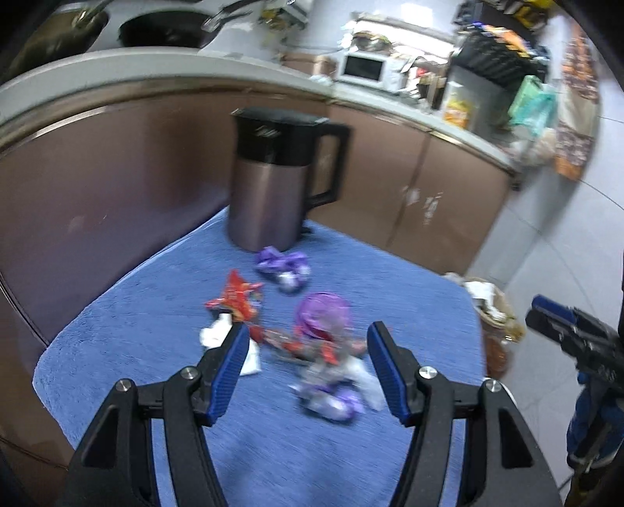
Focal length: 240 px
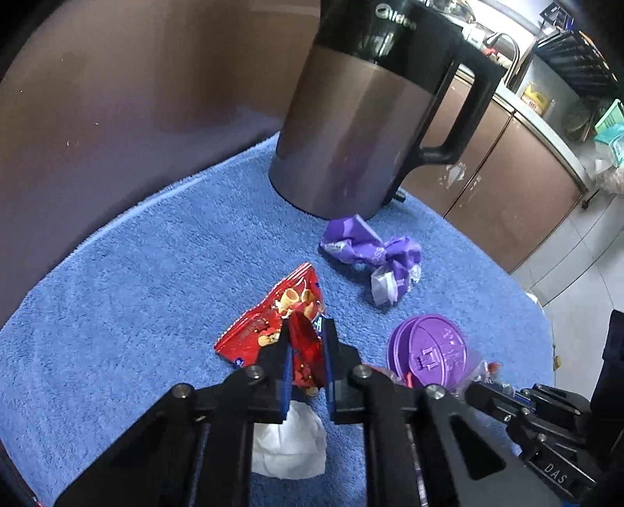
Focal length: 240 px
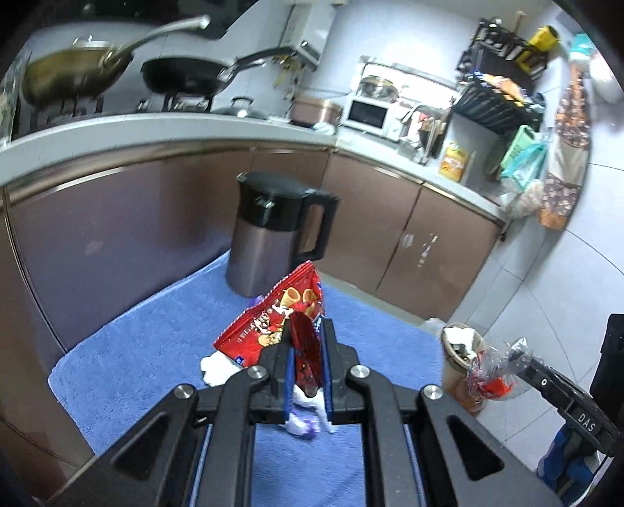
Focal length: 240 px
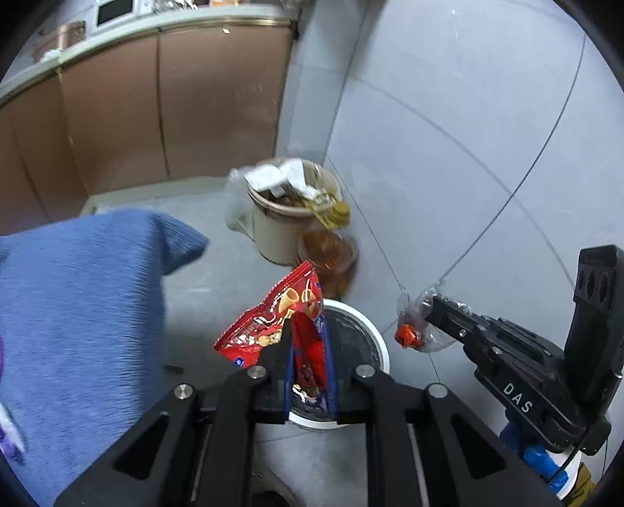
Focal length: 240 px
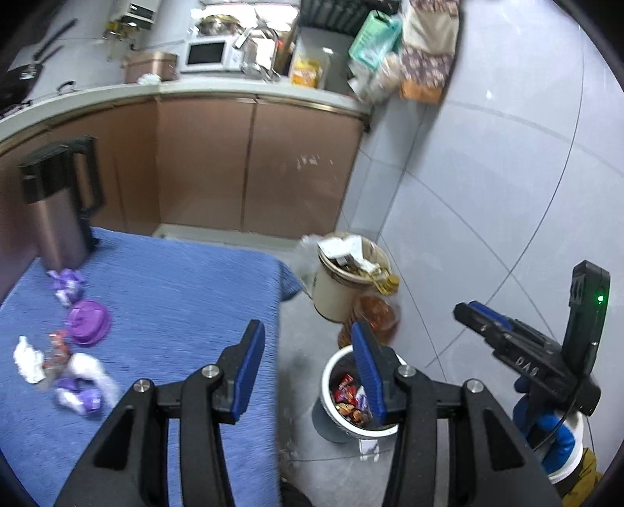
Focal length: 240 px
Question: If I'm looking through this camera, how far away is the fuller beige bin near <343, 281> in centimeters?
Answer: 79.6

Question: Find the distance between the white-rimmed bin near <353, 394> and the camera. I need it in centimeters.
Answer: 60.6

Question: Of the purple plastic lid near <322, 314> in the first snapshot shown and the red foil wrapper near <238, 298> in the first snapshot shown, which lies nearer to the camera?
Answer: red foil wrapper

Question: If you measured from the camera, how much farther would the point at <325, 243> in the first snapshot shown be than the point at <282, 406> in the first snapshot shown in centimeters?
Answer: 26.1

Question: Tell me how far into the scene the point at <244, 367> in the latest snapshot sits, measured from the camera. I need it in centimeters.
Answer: 8.4

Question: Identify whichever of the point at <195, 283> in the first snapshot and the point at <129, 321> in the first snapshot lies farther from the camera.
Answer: point at <195, 283> in the first snapshot

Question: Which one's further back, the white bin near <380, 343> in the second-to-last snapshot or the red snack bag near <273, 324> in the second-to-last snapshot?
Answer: white bin

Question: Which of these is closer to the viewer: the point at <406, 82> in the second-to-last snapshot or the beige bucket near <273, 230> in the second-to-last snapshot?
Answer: point at <406, 82> in the second-to-last snapshot

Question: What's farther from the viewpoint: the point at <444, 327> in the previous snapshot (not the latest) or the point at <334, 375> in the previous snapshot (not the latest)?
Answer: point at <444, 327> in the previous snapshot (not the latest)

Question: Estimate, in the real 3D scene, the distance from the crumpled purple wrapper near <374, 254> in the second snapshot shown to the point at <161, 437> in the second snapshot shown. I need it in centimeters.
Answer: 17.6

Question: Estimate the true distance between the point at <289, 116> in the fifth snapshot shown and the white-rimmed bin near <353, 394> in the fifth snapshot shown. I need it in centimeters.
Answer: 101.1

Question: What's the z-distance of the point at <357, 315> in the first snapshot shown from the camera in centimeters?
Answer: 35.3

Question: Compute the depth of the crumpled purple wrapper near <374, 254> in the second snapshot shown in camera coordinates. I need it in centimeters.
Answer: 18.2

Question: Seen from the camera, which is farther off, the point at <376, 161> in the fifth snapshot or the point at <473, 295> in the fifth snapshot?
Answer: point at <376, 161> in the fifth snapshot

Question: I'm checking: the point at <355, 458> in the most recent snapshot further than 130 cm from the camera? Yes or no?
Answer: No.

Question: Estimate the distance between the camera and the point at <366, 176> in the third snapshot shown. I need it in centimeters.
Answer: 104.3

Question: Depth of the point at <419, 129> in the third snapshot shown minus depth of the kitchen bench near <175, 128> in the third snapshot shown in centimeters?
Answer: 96.7

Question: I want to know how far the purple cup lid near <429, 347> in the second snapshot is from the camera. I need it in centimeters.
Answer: 16.5

